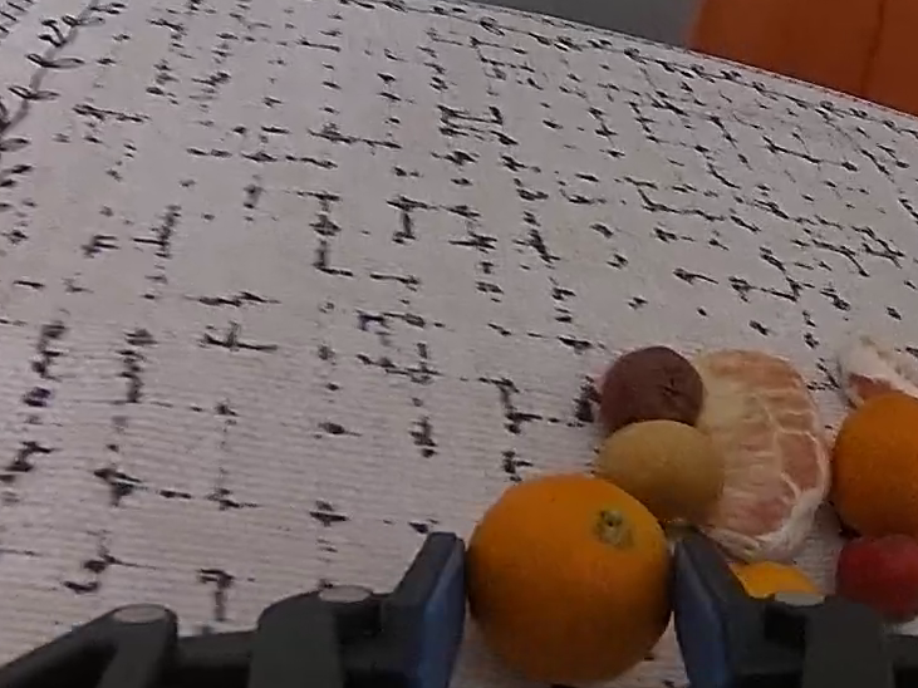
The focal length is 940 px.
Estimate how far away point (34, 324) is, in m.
0.19
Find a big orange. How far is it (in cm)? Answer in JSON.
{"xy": [567, 564], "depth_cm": 13.4}
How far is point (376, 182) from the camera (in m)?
0.29
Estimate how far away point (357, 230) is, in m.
0.27
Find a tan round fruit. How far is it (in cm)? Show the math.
Location: (663, 462)
Opposite edges: (619, 430), (716, 501)
Apparent size = sqrt((716 - 619)^2 + (501 - 430)^2) = 120 px
Physical size: about 2.7 cm
Depth = focal length * physical size / apparent size = 940 * 2.7 / 120 = 21.1 cm
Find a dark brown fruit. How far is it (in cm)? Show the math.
Location: (649, 383)
Opposite edges: (598, 392), (702, 383)
Apparent size = sqrt((702 - 598)^2 + (392 - 383)^2) = 104 px
Physical size: about 2.6 cm
Depth = focal length * physical size / apparent size = 940 * 2.6 / 104 = 23.5 cm
